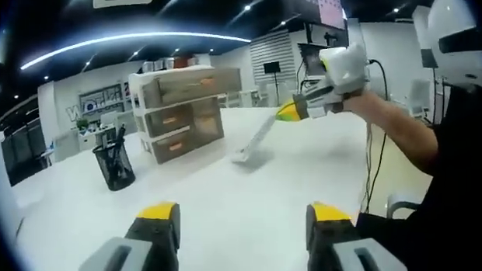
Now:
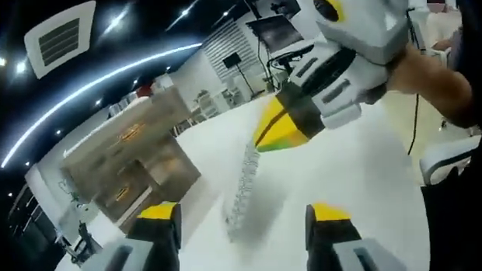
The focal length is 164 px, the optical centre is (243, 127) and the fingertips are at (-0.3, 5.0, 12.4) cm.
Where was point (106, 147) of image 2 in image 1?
[182, 83]
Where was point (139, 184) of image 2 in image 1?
[184, 121]
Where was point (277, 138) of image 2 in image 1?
[286, 113]
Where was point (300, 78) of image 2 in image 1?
[306, 93]
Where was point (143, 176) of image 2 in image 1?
[188, 118]
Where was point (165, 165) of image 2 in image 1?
[205, 118]
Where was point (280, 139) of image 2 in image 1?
[287, 113]
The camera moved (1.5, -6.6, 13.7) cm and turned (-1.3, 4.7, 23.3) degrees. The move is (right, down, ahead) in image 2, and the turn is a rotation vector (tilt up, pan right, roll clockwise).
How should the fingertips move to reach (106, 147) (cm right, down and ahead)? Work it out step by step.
Match in image 1: (182, 83)
Lens distortion: too large to triangulate
Depth by eye: about 19.1 cm
Right of the camera: about -21.7 cm
Down from the camera: about 3.2 cm
From the fingertips = (right, down, depth) - fingertips = (-21.7, 3.2, 19.1) - (-0.3, 5.0, 12.4) = (-21.4, -1.8, 6.7) cm
Would closing now pinch that exact spot? no
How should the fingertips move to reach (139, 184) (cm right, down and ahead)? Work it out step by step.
Match in image 1: (184, 121)
Lens distortion: too large to triangulate
Depth by eye: about 25.4 cm
Right of the camera: about -19.8 cm
Down from the camera: about 10.8 cm
From the fingertips = (right, down, depth) - fingertips = (-19.8, 10.8, 25.4) - (-0.3, 5.0, 12.4) = (-19.5, 5.8, 13.0) cm
Would closing now pinch that exact spot? no
